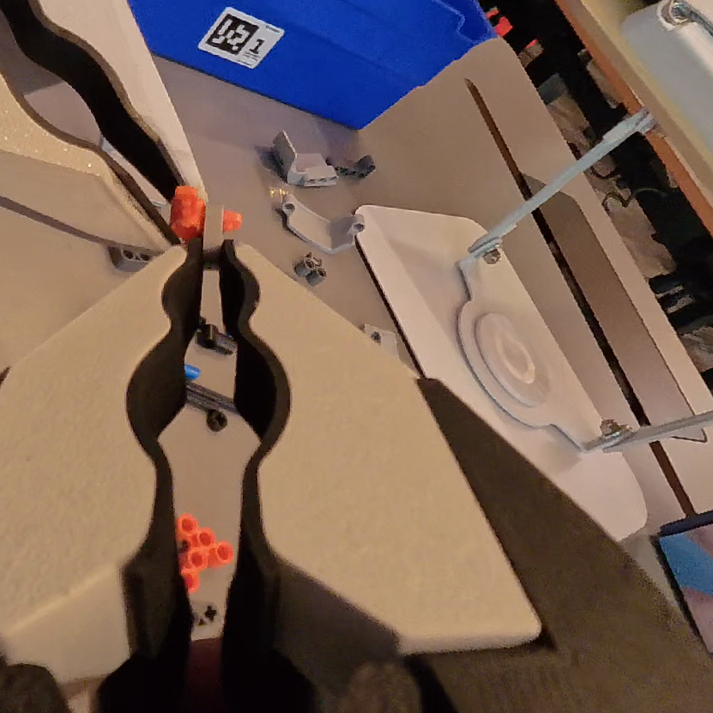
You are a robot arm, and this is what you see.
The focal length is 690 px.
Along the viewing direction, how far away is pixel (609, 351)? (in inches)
23.4 in.
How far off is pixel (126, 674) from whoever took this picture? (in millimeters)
196 mm.
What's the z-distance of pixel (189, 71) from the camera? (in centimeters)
37.2 cm.
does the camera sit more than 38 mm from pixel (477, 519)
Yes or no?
Yes.
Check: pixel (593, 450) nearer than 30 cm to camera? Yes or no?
No.
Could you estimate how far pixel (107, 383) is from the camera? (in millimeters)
88 mm.
